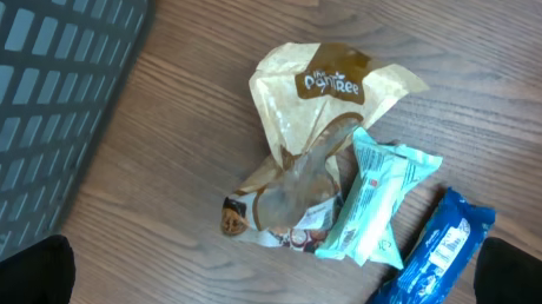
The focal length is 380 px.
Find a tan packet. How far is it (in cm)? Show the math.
Location: (324, 91)
Endpoints: (233, 236), (358, 52)
Span in pixels = sqrt((358 - 233)^2 + (236 - 52)^2) = 222 px
Actual span: about 18.6 cm
Depth = focal length * actual span / span in pixels = 380 * 18.6 / 222 = 31.8 cm
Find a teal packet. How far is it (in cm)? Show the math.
Location: (395, 165)
Endpoints: (356, 261), (398, 145)
Span in pixels = sqrt((398 - 356)^2 + (261 - 145)^2) = 123 px
Actual span: about 11.2 cm
Depth = focal length * actual span / span in pixels = 380 * 11.2 / 123 = 34.6 cm
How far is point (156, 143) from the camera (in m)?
0.415
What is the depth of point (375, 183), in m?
0.328
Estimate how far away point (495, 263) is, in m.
0.083
